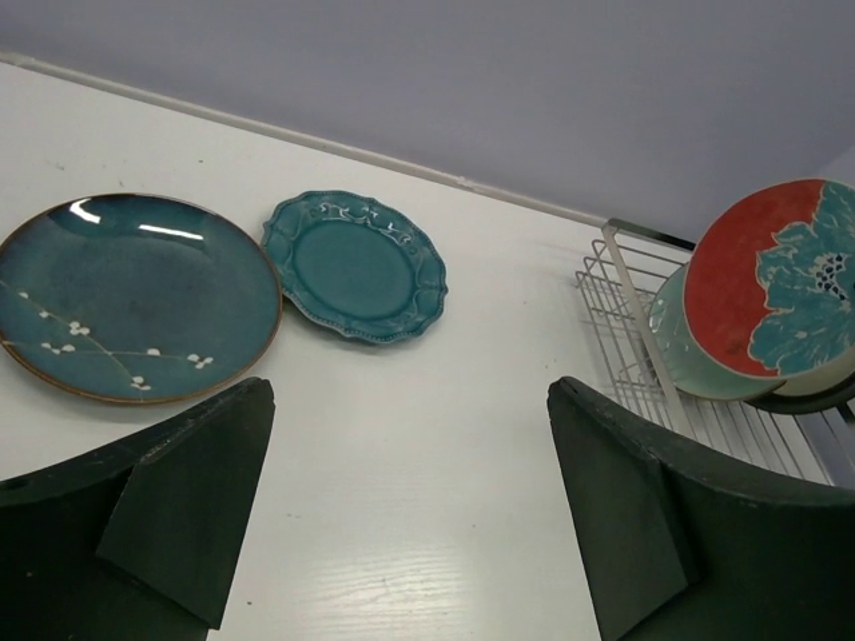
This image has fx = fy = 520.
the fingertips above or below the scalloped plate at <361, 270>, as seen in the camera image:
Below.
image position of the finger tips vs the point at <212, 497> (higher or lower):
Higher.
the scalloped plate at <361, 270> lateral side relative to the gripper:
Left.
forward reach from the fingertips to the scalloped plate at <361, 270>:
0.323 metres.
